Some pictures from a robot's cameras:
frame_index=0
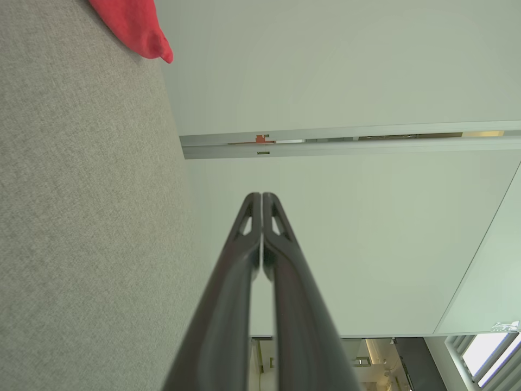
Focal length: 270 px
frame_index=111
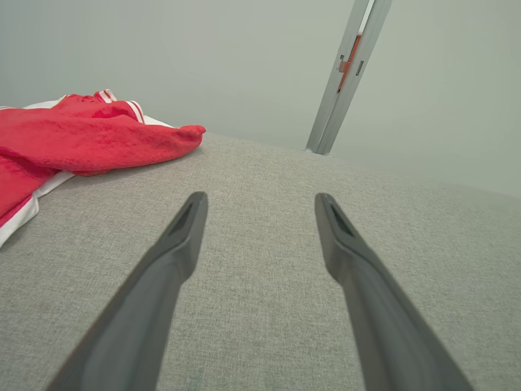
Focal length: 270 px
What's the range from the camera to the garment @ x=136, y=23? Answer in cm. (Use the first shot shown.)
Roughly 21.5 cm from the viewpoint.
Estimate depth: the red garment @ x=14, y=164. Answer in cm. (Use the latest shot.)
Around 23.5 cm.
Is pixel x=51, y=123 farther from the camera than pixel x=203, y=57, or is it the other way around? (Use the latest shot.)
Pixel x=203, y=57, by depth.
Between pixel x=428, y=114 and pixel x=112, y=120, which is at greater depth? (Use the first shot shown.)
Probably pixel x=428, y=114.
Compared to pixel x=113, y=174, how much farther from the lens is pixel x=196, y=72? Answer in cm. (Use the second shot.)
The gap is 36.7 cm.
